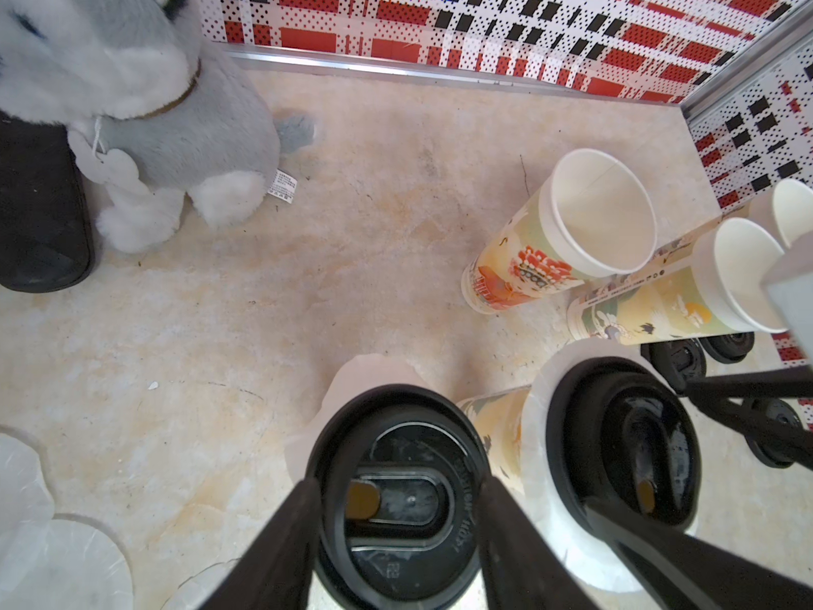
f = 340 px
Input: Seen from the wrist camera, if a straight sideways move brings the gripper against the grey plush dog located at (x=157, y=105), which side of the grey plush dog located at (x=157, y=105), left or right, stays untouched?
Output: left
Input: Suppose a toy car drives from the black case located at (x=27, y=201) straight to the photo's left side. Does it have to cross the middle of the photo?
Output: no
